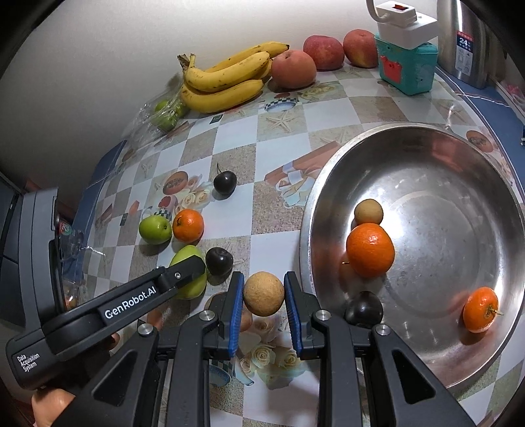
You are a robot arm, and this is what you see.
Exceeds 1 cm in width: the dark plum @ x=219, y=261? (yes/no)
yes
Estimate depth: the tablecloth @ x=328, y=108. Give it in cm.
approx. 22.3 cm
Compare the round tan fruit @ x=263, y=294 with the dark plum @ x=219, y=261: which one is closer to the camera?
the round tan fruit
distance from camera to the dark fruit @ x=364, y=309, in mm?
approx. 116 mm
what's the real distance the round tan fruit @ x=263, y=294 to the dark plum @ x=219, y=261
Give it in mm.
approx. 82 mm
